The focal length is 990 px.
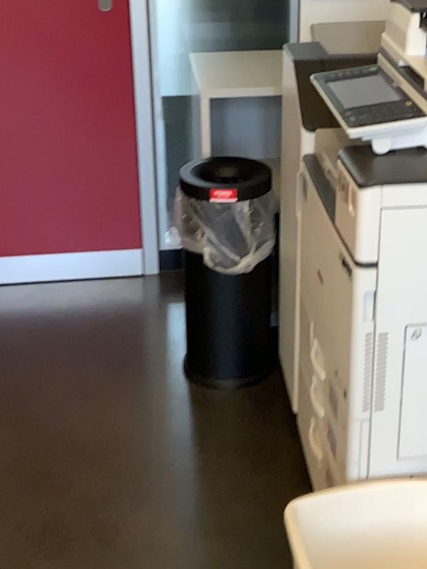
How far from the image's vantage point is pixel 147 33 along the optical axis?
3110 millimetres

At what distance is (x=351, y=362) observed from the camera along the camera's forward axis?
184 cm

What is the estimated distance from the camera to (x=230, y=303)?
2.67 metres

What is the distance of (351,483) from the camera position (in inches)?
77.6

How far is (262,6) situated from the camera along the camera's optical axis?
3166 mm

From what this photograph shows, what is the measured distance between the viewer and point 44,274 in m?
3.40

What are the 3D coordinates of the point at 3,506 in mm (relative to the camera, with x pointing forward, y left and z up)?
(2371, 479, -506)

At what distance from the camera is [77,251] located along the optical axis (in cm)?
340

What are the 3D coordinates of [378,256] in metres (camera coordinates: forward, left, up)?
(1.73, -0.29, 0.05)

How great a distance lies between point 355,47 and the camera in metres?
2.24

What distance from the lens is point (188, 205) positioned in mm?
2693

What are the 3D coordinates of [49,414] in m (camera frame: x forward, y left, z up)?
(2.70, 0.43, -0.34)
